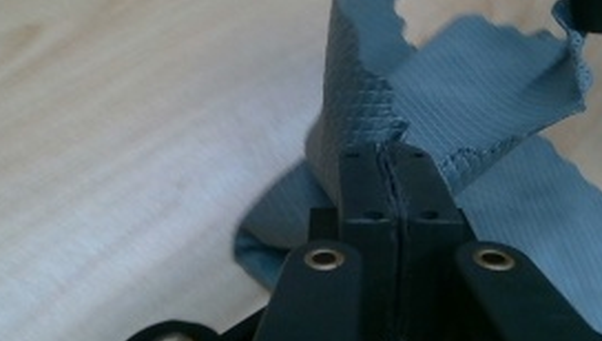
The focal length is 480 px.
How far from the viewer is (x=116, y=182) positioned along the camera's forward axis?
169mm

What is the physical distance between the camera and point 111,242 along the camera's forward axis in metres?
0.16

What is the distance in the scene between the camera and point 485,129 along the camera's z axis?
0.626 ft

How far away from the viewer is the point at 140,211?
0.543 feet

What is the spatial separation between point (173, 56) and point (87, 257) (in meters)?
0.09

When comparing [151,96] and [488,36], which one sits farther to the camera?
[488,36]

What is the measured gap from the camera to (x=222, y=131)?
183mm

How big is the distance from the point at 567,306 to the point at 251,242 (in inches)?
4.61

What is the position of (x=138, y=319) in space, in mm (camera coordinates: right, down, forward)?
(-49, 45, 150)

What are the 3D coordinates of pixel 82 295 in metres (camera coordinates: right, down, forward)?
(-0.066, 0.038, 0.151)

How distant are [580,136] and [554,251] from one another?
6.1cm

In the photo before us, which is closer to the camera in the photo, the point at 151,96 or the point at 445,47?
the point at 151,96

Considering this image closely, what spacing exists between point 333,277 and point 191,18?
16.8 centimetres

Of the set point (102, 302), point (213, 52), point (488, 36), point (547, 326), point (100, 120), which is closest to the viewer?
point (547, 326)

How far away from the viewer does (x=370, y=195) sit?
0.09 m

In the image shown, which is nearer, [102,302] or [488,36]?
[102,302]

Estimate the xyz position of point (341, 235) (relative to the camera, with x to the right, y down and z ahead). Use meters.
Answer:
(0.007, 0.011, 0.079)

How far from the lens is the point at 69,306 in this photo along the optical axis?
0.491 ft

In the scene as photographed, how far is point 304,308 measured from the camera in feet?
0.20

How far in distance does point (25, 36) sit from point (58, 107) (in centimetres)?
3.7

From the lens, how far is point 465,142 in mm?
187

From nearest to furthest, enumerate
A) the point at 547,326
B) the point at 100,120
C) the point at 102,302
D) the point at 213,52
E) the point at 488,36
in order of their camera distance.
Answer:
1. the point at 547,326
2. the point at 102,302
3. the point at 100,120
4. the point at 213,52
5. the point at 488,36

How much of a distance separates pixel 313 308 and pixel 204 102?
13.9cm
